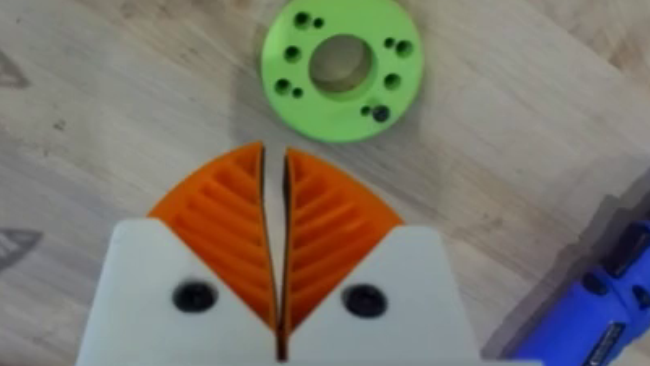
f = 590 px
Tell me how far into the scene point [243, 122] sits, measured from the camera. Measure in millimetres. -> About 349 mm
Roughly how far is point [185, 172] from the blue screwdriver near [637, 295] in the actual scene in millimetres? -> About 280 mm
Is point [5, 358] or point [449, 10] the nearer one? -> Point [449, 10]
Find the real distance, not the image one, between point [449, 10] and point [72, 331]. Measure in millimetres. -> About 321 mm
The blue screwdriver near [637, 295] is how far from the camera in millimetres? -> About 379 mm
Estimate, in the real 3D scene, the distance from point [616, 222] to point [5, 358]. Measure in millimetres. -> About 422 mm
Need depth of point [23, 269] from the camera. Measure in millimetres. -> About 377 mm
i need the depth for point [616, 222]
Measure in millimetres. -> About 403 mm
